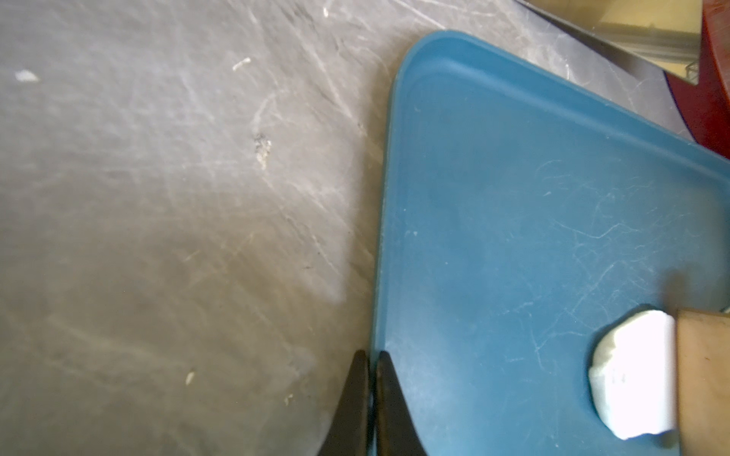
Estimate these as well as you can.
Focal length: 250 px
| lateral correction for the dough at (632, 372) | 14.6cm to the right. |
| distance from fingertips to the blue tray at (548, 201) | 12.1cm. |
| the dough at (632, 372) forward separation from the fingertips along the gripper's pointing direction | 2.7cm. |
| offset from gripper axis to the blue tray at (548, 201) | 9.7cm to the right, 3.5cm up. |
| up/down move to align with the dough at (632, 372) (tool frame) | 4.6cm down. |
